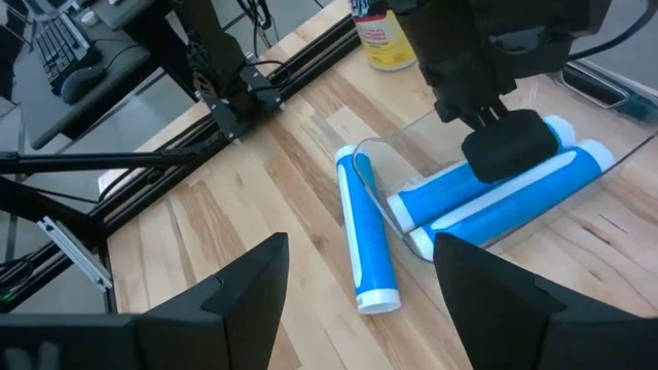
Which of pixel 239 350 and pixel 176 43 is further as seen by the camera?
pixel 176 43

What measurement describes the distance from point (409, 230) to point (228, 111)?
0.412 metres

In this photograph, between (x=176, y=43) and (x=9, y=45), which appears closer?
(x=176, y=43)

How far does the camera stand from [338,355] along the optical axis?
1.247 ft

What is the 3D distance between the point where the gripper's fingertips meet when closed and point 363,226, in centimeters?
29.0

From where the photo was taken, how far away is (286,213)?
0.505m

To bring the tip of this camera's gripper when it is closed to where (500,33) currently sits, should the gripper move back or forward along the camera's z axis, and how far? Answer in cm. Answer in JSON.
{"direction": "forward", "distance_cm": 11.1}

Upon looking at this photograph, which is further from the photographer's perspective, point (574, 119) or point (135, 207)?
point (135, 207)

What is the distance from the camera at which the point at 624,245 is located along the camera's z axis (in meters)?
0.336

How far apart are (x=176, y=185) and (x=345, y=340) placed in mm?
431

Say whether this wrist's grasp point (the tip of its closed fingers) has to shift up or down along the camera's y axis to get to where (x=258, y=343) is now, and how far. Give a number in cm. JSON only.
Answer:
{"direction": "down", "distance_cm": 1.8}

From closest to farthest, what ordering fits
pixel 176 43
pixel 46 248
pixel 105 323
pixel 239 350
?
pixel 105 323 < pixel 239 350 < pixel 46 248 < pixel 176 43

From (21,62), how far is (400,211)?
1.387m

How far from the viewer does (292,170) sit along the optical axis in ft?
1.783

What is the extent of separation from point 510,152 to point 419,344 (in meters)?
0.226

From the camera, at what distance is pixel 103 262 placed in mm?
589

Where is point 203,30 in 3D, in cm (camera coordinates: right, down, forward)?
(-17.9, -21.8, 46.2)

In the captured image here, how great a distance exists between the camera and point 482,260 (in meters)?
0.083

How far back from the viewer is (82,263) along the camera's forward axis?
554 mm

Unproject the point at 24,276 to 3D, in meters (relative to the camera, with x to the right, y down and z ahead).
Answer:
(-0.579, 0.171, 0.622)

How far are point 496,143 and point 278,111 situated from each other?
1.466 ft

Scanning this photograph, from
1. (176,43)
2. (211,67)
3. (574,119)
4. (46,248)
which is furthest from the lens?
(176,43)

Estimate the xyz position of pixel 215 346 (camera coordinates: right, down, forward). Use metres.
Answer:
(-0.019, 0.027, 0.055)

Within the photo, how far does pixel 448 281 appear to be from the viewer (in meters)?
0.095

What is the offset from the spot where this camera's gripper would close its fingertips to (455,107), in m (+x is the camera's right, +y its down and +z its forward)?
(0.101, -0.089, 0.186)

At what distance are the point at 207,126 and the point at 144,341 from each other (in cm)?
67.1

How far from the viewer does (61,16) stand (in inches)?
42.42
